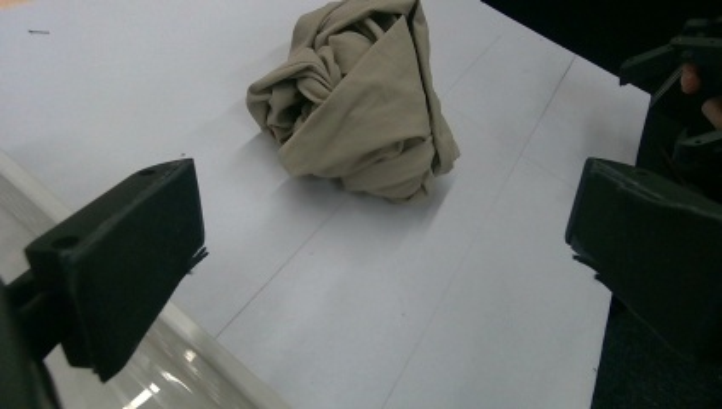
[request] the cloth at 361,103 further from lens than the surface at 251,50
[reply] No.
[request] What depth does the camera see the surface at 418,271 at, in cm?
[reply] Approximately 24.8 cm.
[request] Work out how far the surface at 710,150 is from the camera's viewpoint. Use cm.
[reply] Approximately 27.2 cm.
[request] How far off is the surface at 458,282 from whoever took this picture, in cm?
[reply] Approximately 25.2 cm.
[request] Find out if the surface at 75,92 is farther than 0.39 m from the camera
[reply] No.
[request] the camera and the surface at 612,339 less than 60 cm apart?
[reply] Yes.
